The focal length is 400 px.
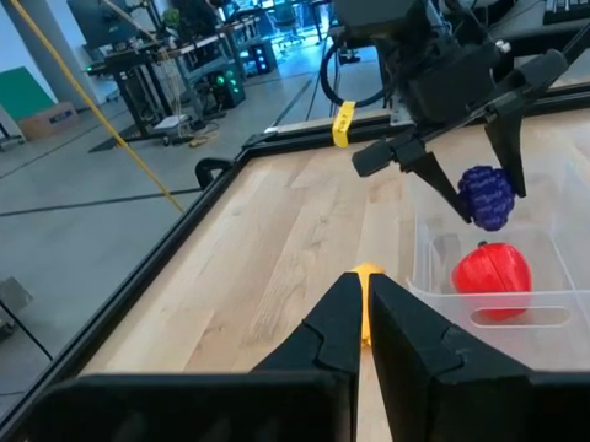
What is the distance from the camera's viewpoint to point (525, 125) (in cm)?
59.7

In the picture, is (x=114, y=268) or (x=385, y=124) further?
(x=114, y=268)

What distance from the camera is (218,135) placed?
4.233 meters

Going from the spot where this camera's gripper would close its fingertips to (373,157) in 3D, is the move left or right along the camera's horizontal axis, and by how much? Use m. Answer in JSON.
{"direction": "right", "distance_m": 0.044}

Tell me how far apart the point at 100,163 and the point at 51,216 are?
1153mm

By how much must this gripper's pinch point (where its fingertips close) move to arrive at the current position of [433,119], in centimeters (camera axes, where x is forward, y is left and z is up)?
(20.0, -9.0, 10.1)

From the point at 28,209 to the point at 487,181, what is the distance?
13.964 feet

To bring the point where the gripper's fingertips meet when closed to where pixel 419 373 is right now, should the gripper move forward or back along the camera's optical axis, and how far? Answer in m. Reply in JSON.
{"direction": "back", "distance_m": 0.044}

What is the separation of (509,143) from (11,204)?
15.374 feet

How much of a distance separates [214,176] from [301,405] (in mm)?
735

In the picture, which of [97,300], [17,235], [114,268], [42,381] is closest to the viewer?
[42,381]

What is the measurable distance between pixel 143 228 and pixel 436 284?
2.692m

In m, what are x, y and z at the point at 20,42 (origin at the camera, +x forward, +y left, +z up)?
(5.739, 3.715, 2.432)

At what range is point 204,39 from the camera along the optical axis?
483.2 cm

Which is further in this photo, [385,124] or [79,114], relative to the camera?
[79,114]

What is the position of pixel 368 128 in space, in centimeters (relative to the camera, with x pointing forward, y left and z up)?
(72.9, -13.6, 17.2)

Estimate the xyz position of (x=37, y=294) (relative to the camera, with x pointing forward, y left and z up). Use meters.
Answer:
(2.391, 1.464, -0.419)

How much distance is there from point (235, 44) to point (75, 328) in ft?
13.976

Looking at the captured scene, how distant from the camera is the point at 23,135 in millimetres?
5886

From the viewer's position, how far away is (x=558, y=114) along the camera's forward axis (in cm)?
59.9

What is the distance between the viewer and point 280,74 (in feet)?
18.738

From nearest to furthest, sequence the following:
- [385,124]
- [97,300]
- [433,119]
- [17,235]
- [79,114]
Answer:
[433,119] → [385,124] → [97,300] → [17,235] → [79,114]

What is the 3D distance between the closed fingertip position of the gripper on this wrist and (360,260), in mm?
321

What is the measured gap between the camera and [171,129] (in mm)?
4577

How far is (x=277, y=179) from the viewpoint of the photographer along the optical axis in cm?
67.1

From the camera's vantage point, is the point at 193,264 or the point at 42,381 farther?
the point at 193,264

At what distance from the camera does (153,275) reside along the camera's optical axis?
50.5 cm
